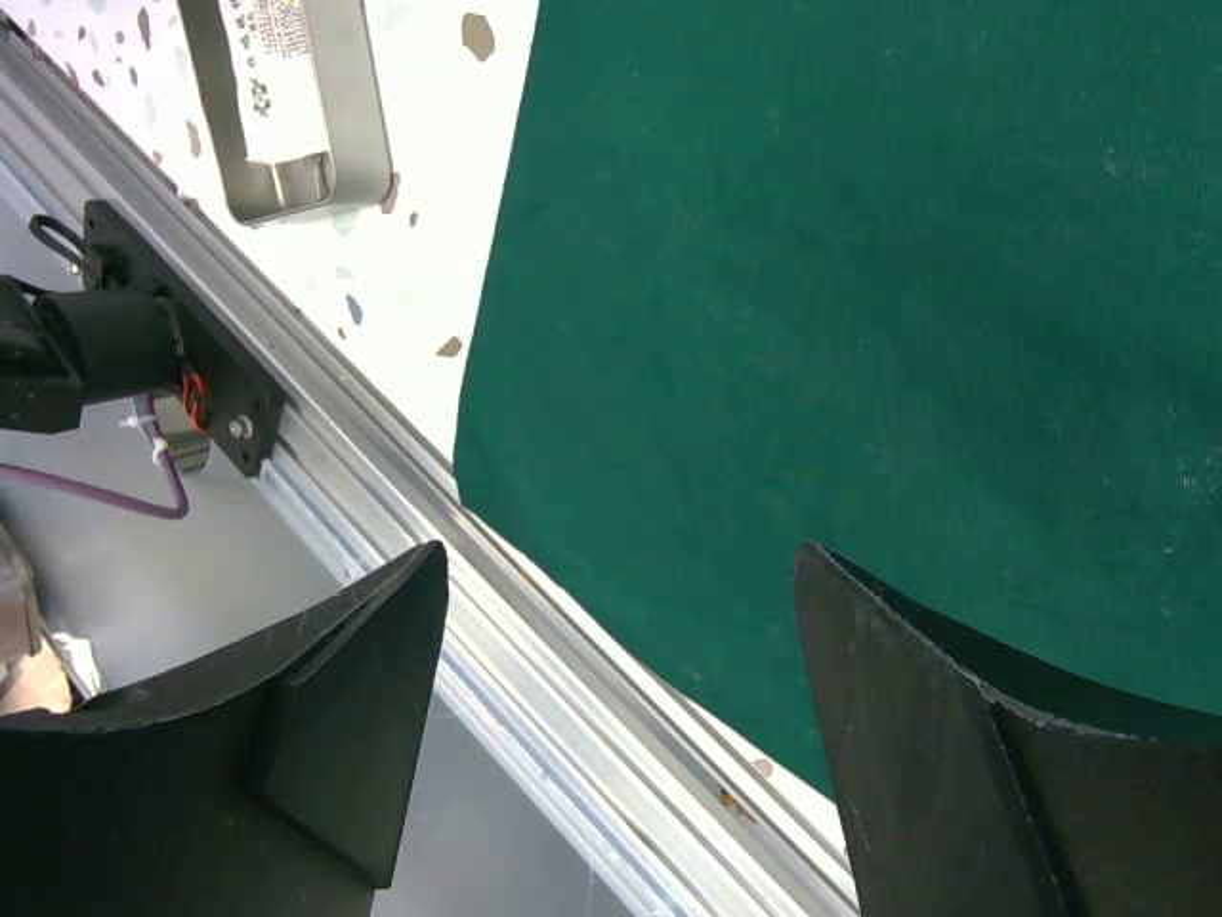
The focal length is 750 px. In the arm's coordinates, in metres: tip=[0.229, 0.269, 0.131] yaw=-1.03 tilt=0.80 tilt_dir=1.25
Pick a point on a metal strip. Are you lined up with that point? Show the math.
Metal strip: at (575, 707)
Where the gripper would land if it went straight down: (827, 437)
Gap right in the image: about -0.113 m
Gap up in the image: about -0.151 m
Image right, in the arm's axes = (cos(yaw), sin(yaw)) = (cos(-1.03), sin(-1.03)) = (0.515, -0.857)
Image up, in the arm's axes = (-sin(yaw), cos(yaw)) = (0.857, 0.515)
Move = gap right * image right + gap up * image up = -0.113 * (0.515, -0.857) + (-0.151) * (0.857, 0.515) = (-0.188, 0.019) m
Target = tip + move = (0.229, 0.269) + (-0.188, 0.019) = (0.041, 0.288) m
Length of the move = sqrt((-0.188)^2 + 0.019^2) = 0.189 m
Lined up (within 0.02 m)? 0.189 >= 0.02, so no
